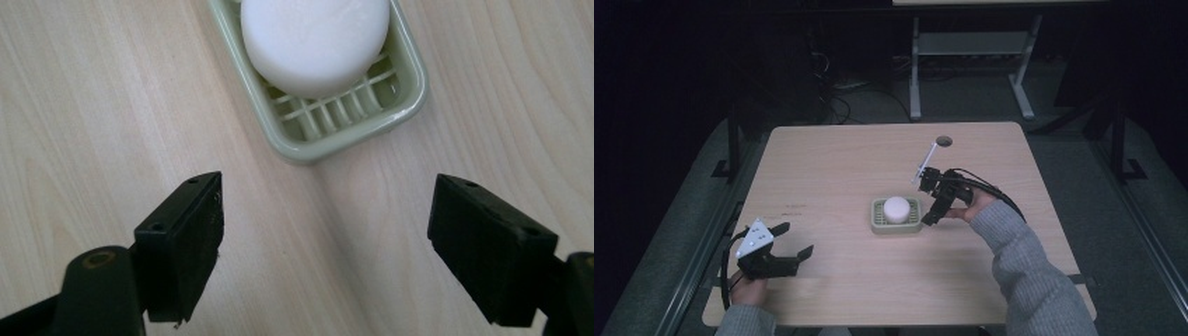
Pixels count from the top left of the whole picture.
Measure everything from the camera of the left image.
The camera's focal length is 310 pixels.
Query: From the camera's viewpoint, is the dish at (412,89) closer in than the soap at (315,38)?
Result: No
Query: What's the depth of the surface at (536,83) in this frame? Round it.
Result: 7 in
Query: Which one is closer up, the surface at (409,115) or the surface at (148,73)?
Result: The surface at (409,115)
Query: What distance separates the surface at (367,280) from the camera? Round it.
Result: 7 in
Query: Using depth, how far is the soap at (315,38) from the dish at (412,89)? Round it.
Result: 2 in
Query: Tell me the distance from the viewpoint to the surface at (199,153). Round it.
Result: 7 in
Query: For this image, determine the depth of the surface at (288,214). Round it.
Result: 7 in
